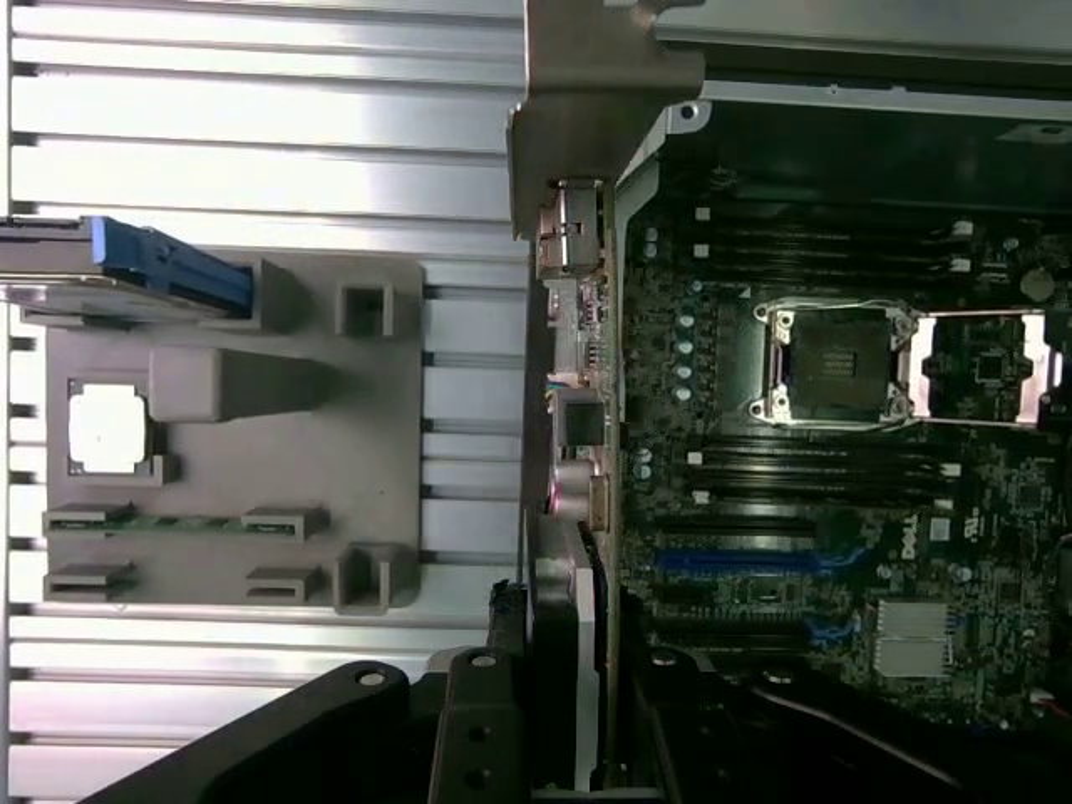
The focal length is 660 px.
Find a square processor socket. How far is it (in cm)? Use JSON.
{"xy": [834, 372], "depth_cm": 37.5}
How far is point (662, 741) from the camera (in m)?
0.08
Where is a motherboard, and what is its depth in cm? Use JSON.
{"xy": [846, 439], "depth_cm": 37.7}
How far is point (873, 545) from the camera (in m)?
0.38
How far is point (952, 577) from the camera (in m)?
0.38
